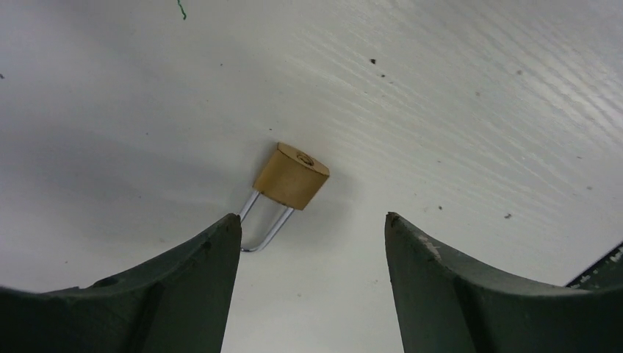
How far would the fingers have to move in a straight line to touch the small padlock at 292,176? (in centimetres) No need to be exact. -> approx 2 cm
